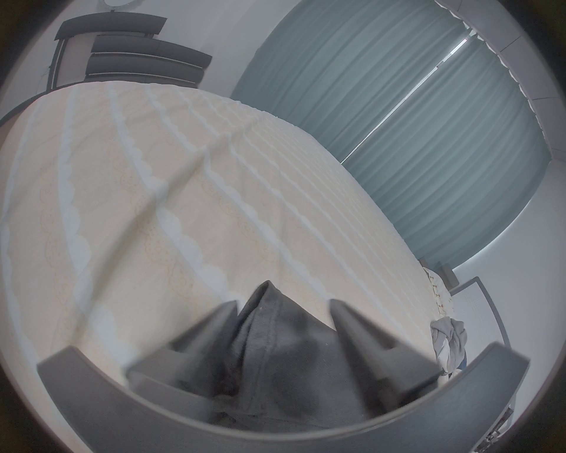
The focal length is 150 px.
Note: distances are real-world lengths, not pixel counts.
Prompt: How far from the point at <325, 296> is the point at <408, 287>?
Response: Approximately 0.456m.

Prompt: i need the depth for the point at <330, 104>
Response: It's roughly 1.157m from the lens.

Prompt: Tell which is farther away: the point at <325, 296> or the point at <355, 233>.
Response: It's the point at <355, 233>.

Prompt: Between the point at <304, 274> and the point at <408, 287>, which is further from where the shot was taken?
Response: The point at <408, 287> sits farther back.

Prompt: Which is nearest the camera out of the point at <396, 251> and the point at <405, 327>?
Response: The point at <405, 327> is closest.

